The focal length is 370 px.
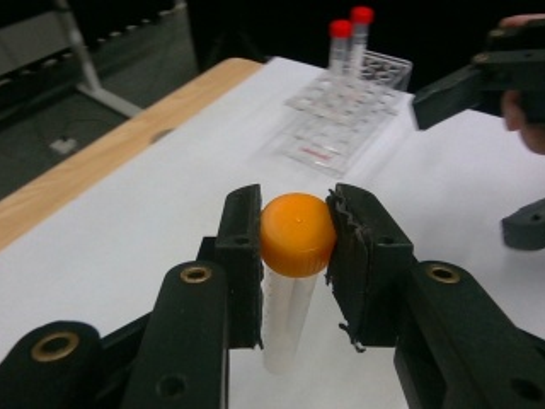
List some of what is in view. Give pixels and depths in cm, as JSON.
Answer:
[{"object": "orange-capped test tube", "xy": [295, 256], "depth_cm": 8.3}]

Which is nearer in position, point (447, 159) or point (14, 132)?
point (447, 159)

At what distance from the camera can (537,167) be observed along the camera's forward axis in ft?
1.378

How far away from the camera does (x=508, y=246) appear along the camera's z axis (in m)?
0.163

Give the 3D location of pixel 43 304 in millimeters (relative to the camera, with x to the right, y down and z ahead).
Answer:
(-200, 87, 315)

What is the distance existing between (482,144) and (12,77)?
2163 mm

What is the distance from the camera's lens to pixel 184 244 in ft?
1.170

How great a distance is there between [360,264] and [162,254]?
300 mm

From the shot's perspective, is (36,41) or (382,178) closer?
(382,178)

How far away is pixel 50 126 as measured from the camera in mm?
1579

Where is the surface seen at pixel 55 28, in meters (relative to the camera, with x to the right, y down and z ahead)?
(-0.919, -0.746, 1.528)

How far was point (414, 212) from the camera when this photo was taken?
379 millimetres

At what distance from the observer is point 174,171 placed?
17.02 inches

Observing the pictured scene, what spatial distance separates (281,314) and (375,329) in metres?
0.044

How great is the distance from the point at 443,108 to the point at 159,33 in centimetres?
238.8

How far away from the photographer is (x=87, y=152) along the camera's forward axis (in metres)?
0.491

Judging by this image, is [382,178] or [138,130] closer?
[382,178]

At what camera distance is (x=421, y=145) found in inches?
17.86
